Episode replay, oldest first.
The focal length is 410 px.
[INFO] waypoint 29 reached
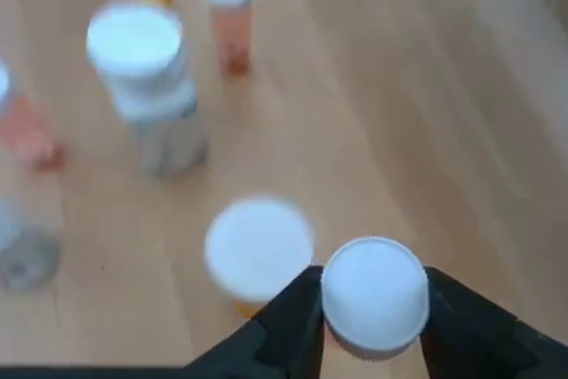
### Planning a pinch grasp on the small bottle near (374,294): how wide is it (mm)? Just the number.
25

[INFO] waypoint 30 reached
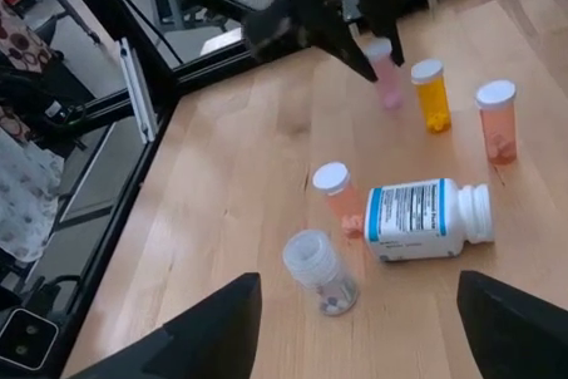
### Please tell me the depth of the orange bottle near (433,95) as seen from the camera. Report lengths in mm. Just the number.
342

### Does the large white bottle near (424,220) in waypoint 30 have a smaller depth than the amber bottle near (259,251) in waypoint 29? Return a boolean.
false

